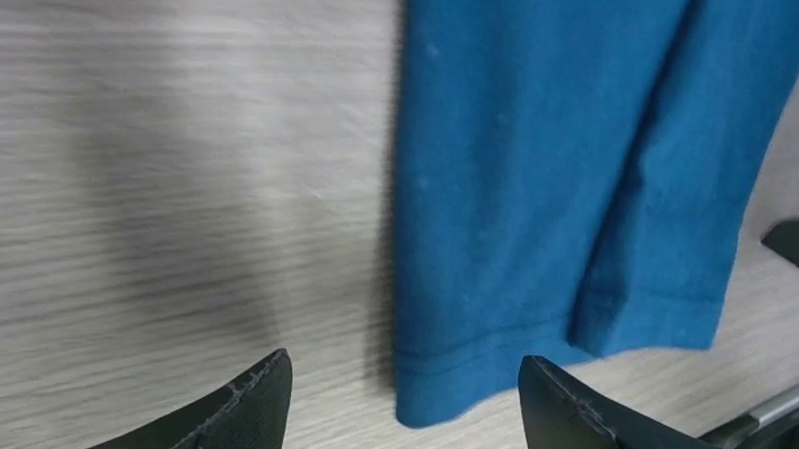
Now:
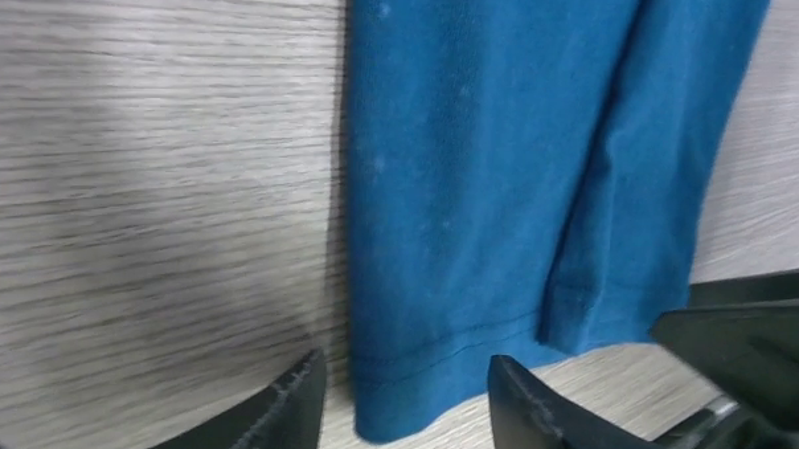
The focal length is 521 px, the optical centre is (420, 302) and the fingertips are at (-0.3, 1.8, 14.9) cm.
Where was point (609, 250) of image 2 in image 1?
[640, 260]
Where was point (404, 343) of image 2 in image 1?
[441, 340]
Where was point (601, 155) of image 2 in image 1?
[635, 170]
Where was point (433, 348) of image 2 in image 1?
[468, 345]
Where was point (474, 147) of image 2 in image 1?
[510, 166]
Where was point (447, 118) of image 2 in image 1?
[486, 142]
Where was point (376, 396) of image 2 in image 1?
[414, 386]
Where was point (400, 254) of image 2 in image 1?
[439, 262]
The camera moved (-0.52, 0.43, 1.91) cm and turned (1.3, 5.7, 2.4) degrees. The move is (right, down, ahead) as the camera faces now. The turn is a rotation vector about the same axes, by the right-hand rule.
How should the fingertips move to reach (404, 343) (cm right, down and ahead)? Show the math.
In image 1: (441, 340)
Lens distortion: small
With the camera's turn undone = (441, 340) rotated by (-1.3, -5.7, -2.4) degrees = (391, 352)
Disparity in x = 391 - 404 = -13 px
Pixels from centre = 391 - 420 = -29 px
Depth = (focal length · move right - pixels from centre · move ahead) / disparity = (521 · (-0.52) - (-29) · 1.91) / (-13) = (-270.92 - (-55.39)) / (-13) = -215.53 / (-13) = 16.6 cm
Right of the camera = (x - centre x) · depth / focal length = (404 - 420) · 16.6 / 521 = -0.5 cm
Down from the camera = (y - centre y) · depth / focal length = (343 - 302) · 16.6 / 521 = 1.3 cm
Offset = (right, down, depth) - fingertips = (-0.5, 1.3, 16.6) - (-0.3, 1.8, 14.9) = (-0.2, -0.5, 1.7) cm
Would closing now pinch that exact spot? maybe
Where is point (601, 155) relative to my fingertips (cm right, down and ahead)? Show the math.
In image 1: (635, 170)
Lens distortion: small
With the camera's turn undone = (635, 170) rotated by (-1.3, -5.7, -2.4) degrees = (570, 179)
Disparity in x = 570 - 601 = -31 px
Pixels from centre = 570 - 420 = 150 px
Depth = (focal length · move right - pixels from centre · move ahead) / disparity = (521 · (-0.52) - 150 · 1.91) / (-31) = (-270.92 - 286.5) / (-31) = -557.42 / (-31) = 18.0 cm
Right of the camera = (x - centre x) · depth / focal length = (601 - 420) · 18.0 / 521 = 6.3 cm
Down from the camera = (y - centre y) · depth / focal length = (155 - 302) · 18.0 / 521 = -5.1 cm
Offset = (right, down, depth) - fingertips = (6.3, -5.1, 18.0) - (-0.3, 1.8, 14.9) = (6.6, -6.9, 3.1) cm
Would closing now pinch that exact spot? no
